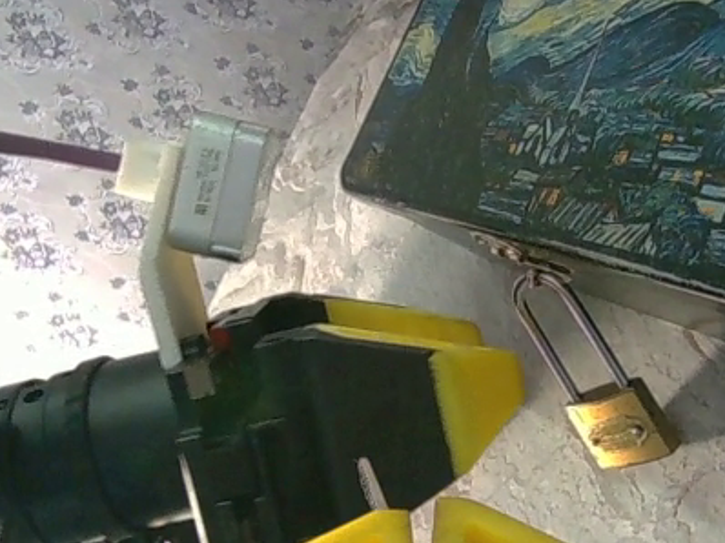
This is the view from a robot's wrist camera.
From the camera's viewpoint, is the padlock located at (618, 423) closer in than the key located at (372, 483)?
nope

does the spot at pixel (478, 26) sit further than 500 millimetres away from the lens
nope

I want to know how far the padlock located at (618, 423) is from the key located at (372, 483). [millimetres]
91

Is the spot at pixel (640, 237) more distant from the camera than 70 millimetres?
yep

What's the distance to the spot at pixel (478, 319) from the camera position, in millimetres?
337

How much farther into the scene does the spot at pixel (476, 15) lie than the spot at pixel (716, 174), in millimetres?
119

Checking: how far is the spot at pixel (529, 161) from my camera right now, in millimetres?
209

Estimate the distance from the camera to the spot at pixel (177, 480). [millimetres]
198

